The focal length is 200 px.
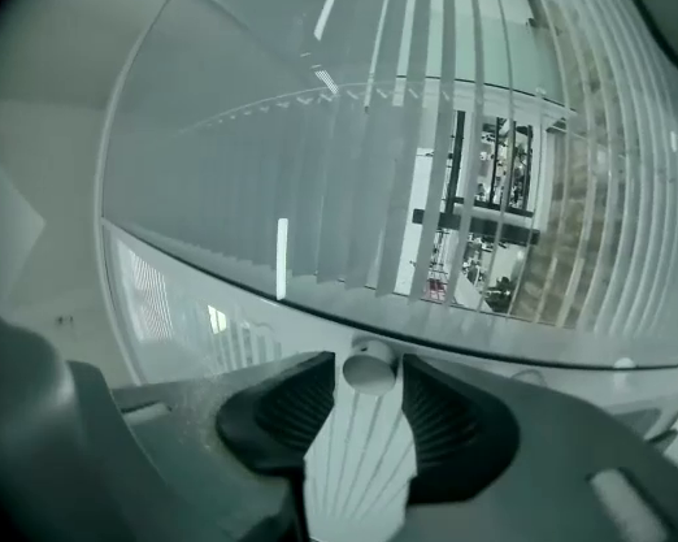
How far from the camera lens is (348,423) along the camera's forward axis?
17.7 centimetres

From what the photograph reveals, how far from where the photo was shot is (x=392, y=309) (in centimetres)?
12.4

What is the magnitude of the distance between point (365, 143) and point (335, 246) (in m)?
0.07

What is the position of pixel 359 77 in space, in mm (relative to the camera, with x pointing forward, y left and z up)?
(103, -10, 138)

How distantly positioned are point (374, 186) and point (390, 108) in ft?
0.18

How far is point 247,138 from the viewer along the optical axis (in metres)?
0.15

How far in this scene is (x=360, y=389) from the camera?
0.372ft

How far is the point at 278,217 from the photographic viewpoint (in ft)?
0.51

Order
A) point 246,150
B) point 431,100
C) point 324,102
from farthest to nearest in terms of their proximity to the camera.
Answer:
point 246,150
point 324,102
point 431,100

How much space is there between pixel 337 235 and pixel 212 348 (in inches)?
10.18

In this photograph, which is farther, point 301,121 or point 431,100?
point 301,121

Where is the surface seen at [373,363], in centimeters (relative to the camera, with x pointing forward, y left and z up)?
(9.7, -1.7, -4.9)

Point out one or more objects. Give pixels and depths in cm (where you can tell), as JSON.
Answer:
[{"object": "slats", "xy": [469, 187]}, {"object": "small round white knob", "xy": [368, 372], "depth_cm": 10.2}]

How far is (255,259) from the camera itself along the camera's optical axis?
0.579 feet

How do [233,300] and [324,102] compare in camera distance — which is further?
[233,300]

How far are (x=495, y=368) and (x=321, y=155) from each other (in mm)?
181

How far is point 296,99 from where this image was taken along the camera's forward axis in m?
0.13

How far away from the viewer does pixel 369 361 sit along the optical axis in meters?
0.10
